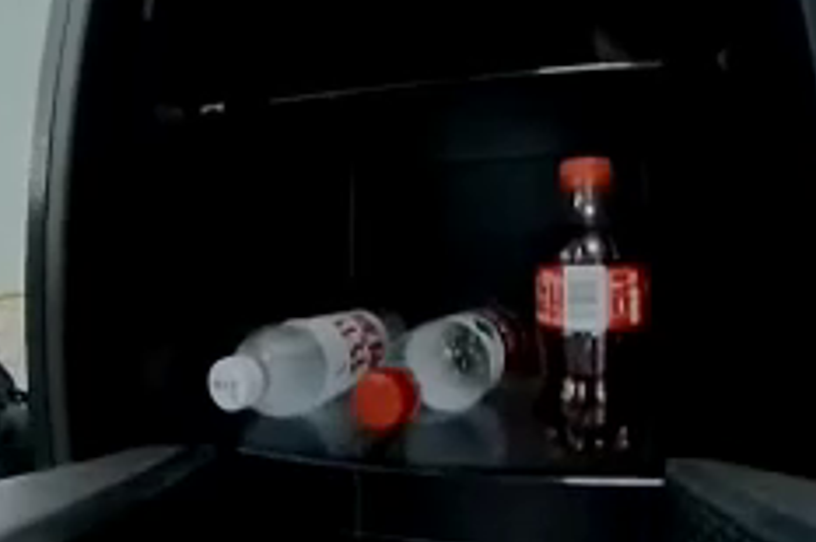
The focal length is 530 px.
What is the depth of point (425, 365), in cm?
36.4
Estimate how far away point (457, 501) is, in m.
0.445
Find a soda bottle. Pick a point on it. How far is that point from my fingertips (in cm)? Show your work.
Where the fingertips would meet: pixel (399, 452), depth ~ 10.7 cm
Soda bottle: pixel (593, 298), depth ~ 26.2 cm
Ahead = object depth - fingertip depth = 26.2 - 10.7 = 15.5 cm
Right of the fingertips ~ 8.9 cm
Down from the fingertips ~ -0.4 cm
Straight-line distance = sqrt(ahead**2 + right**2 + down**2) = sqrt(15.5**2 + 8.9**2 + (-0.4)**2) = 17.9 cm
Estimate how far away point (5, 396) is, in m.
0.484
